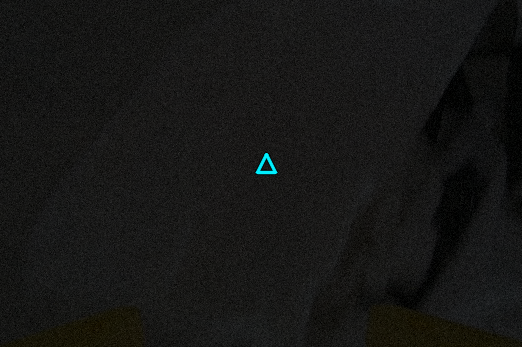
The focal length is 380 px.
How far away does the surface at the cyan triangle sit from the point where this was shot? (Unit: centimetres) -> The depth is 24.0cm.
